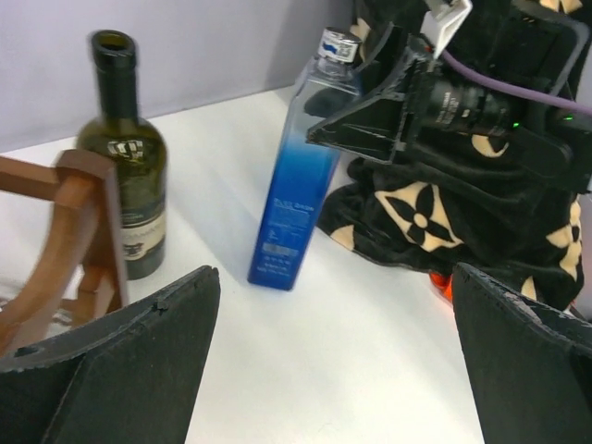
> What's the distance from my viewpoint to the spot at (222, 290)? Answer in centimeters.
51.7
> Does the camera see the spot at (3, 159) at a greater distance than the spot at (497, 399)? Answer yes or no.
yes
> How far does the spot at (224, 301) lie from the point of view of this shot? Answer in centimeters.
51.0
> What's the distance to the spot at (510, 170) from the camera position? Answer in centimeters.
52.1
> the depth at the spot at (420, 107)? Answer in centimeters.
33.3
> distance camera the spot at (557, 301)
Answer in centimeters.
59.8
